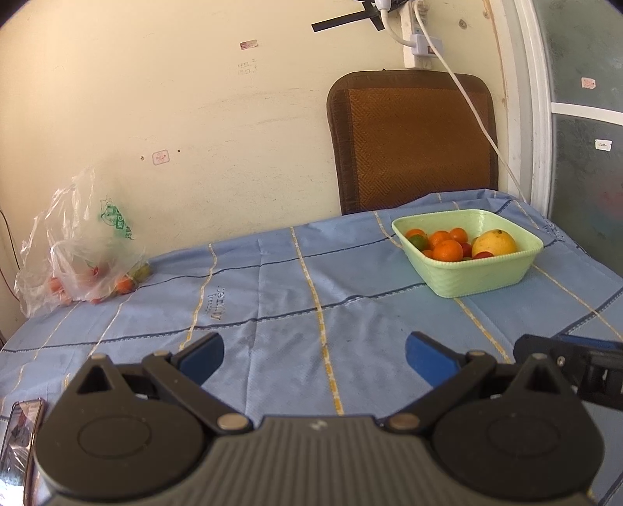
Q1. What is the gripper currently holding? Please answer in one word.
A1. Nothing

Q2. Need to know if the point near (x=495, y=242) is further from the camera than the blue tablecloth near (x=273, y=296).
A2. no

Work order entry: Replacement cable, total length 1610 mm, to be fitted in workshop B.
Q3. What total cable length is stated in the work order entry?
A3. 1610 mm

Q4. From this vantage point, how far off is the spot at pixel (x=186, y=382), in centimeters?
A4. 7.4 cm

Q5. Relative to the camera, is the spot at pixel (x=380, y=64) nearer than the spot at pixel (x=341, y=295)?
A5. no

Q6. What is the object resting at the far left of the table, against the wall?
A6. It is a translucent plastic bag with reddish items inside.

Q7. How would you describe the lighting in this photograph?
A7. Soft indoor light, slightly dim

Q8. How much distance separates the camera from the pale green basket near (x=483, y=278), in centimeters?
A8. 28.6 cm

